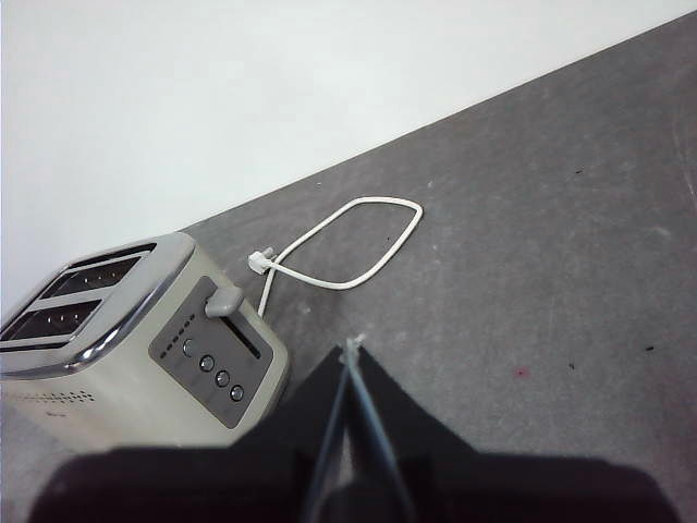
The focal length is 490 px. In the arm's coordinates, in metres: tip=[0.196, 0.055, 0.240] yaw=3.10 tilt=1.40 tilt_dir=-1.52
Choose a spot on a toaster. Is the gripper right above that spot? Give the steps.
Toaster: at (136, 348)
Spot straight below the gripper: below the image
Error right in the image ~ -0.207 m
Error up in the image ~ 0.166 m
Image right, in the arm's axes = (cos(yaw), sin(yaw)) = (cos(3.10), sin(3.10)) = (-0.999, 0.042)
Image up, in the arm's axes = (-sin(yaw), cos(yaw)) = (-0.042, -0.999)
Move = error right * image right + error up * image up = -0.207 * (-0.999, 0.042) + 0.166 * (-0.042, -0.999) = (0.200, -0.175) m
New position = tip + move = (0.196, 0.055) + (0.200, -0.175) = (0.396, -0.120) m
Distance to move = sqrt(0.200**2 + (-0.175)**2) = 0.266 m
Lined up (within 0.02 m)? 0.266 >= 0.02, so no
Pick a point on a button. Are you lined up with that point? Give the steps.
Button: at (221, 378)
Spot straight below the gripper: below the image
Error right in the image ~ -0.192 m
Error up in the image ~ 0.192 m
Image right, in the arm's axes = (cos(yaw), sin(yaw)) = (cos(3.10), sin(3.10)) = (-0.999, 0.042)
Image up, in the arm's axes = (-sin(yaw), cos(yaw)) = (-0.042, -0.999)
Move = error right * image right + error up * image up = -0.192 * (-0.999, 0.042) + 0.192 * (-0.042, -0.999) = (0.184, -0.200) m
New position = tip + move = (0.196, 0.055) + (0.184, -0.200) = (0.380, -0.145) m
Distance to move = sqrt(0.184**2 + (-0.200)**2) = 0.272 m
Lined up (within 0.02 m)? 0.272 >= 0.02, so no
